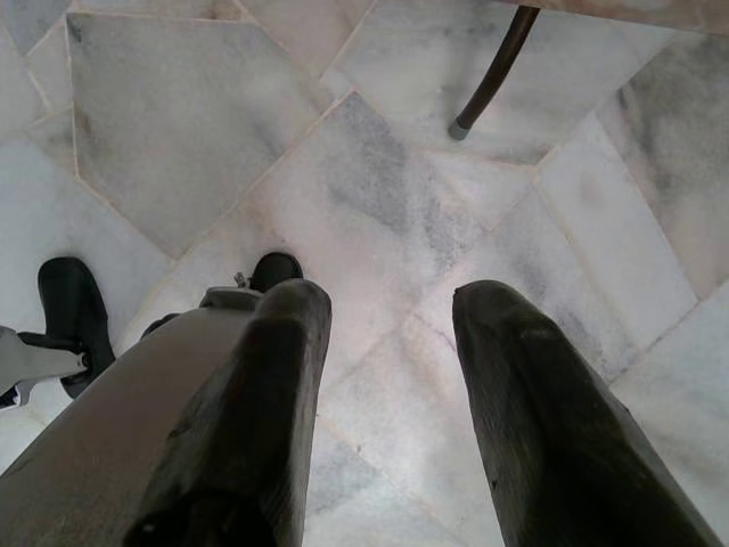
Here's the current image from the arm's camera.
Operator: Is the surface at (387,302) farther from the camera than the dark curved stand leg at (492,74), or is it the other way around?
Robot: It's the surface at (387,302).
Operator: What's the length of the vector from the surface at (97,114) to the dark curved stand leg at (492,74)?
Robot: Approximately 504 millimeters.
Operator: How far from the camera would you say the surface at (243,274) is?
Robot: About 625 millimeters.
